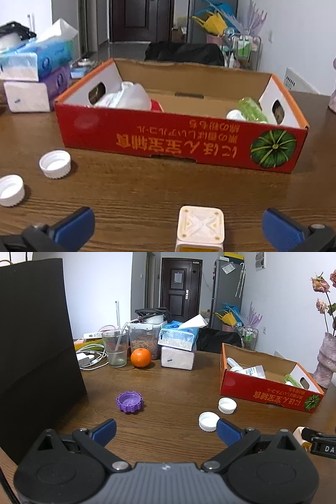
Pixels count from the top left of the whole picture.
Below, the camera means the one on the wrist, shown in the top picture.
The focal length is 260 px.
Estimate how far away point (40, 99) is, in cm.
43.2
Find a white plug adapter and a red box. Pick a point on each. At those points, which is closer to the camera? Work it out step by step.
White plug adapter: at (200, 233), depth ≈ 20.9 cm
Red box: at (182, 137), depth ≈ 31.9 cm
Comparison: 20.9 < 31.9
Answer: white plug adapter
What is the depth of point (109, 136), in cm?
33.3
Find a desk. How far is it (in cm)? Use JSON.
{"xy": [334, 176], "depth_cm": 33.2}
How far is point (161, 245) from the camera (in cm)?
23.4
